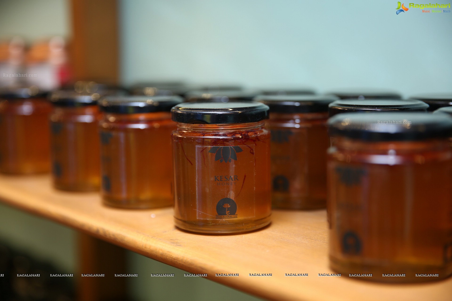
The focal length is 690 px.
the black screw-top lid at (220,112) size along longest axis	2.6 in
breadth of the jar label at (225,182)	1.6 in
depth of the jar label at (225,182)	18.5 in
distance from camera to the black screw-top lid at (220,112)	18.4 in
